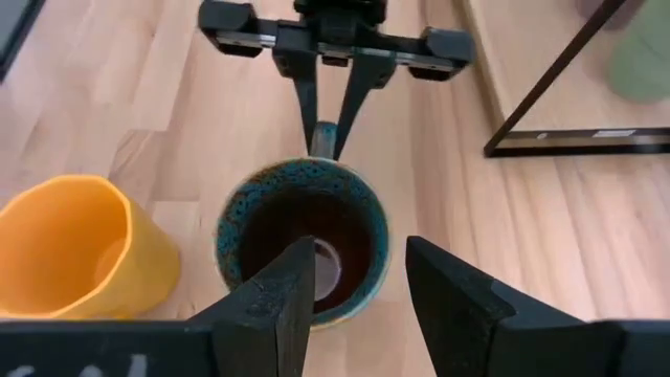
1. Ranked by vertical place in the image, with rank 1 nearest the top edge, which of the dark mug at [306, 198] or the orange mug at [89, 257] has the lower-numbered rank?
the dark mug
2. In a left-right flipped copy of this picture, which side would the orange mug at [89, 257] be on relative to the dark mug at [306, 198], left or right?
right
3. A robot computes the horizontal offset from the orange mug at [89, 257] to the dark mug at [306, 198] in image pixels, with x increasing rightward. Is that offset positive or negative?
positive
